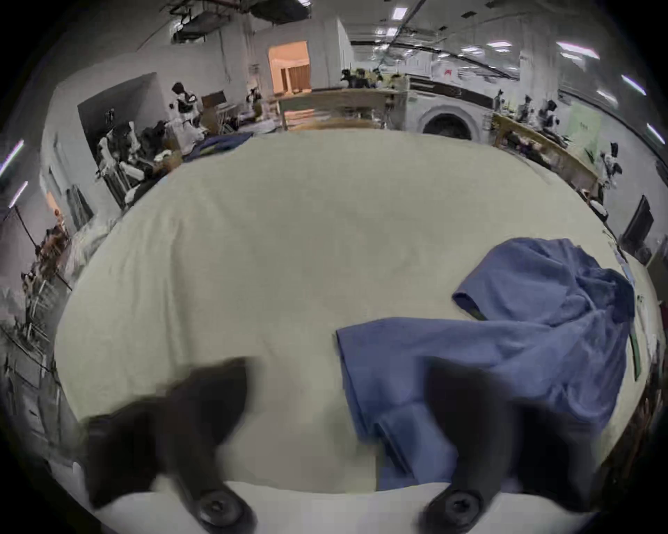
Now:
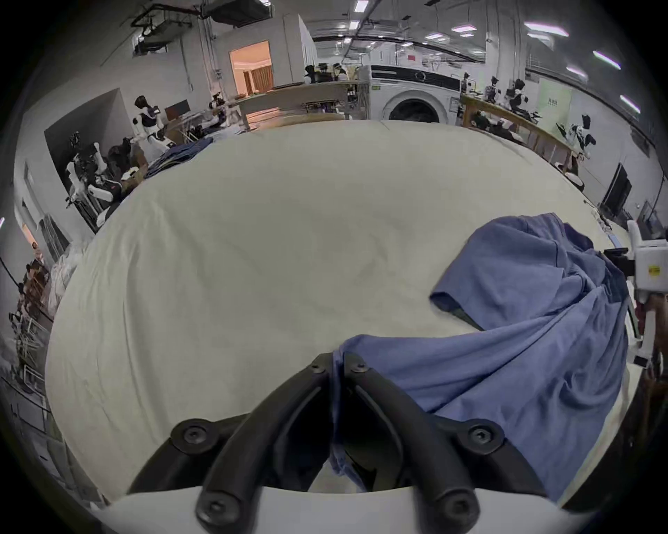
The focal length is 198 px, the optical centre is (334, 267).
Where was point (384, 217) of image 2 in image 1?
[415, 225]
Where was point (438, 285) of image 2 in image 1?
[460, 287]
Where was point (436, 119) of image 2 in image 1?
[469, 135]
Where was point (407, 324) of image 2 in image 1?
[428, 316]
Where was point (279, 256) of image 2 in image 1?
[321, 248]
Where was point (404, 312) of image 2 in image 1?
[425, 307]
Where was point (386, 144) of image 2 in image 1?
[420, 158]
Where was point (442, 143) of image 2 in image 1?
[472, 161]
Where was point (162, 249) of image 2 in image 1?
[205, 228]
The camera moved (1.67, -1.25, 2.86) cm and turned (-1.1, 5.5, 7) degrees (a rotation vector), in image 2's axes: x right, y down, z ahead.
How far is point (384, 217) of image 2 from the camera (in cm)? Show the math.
Match in image 1: (415, 225)
Lens distortion: small
With the camera's turn undone = (415, 225) rotated by (1.1, -5.5, -7) degrees = (388, 214)
Disparity in x = 388 - 384 = 4 px, too small to triangulate
Estimated depth: about 23.0 cm
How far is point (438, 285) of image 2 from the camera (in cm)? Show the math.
Match in image 1: (460, 287)
Lens distortion: too large to triangulate
Estimated depth: about 16.5 cm
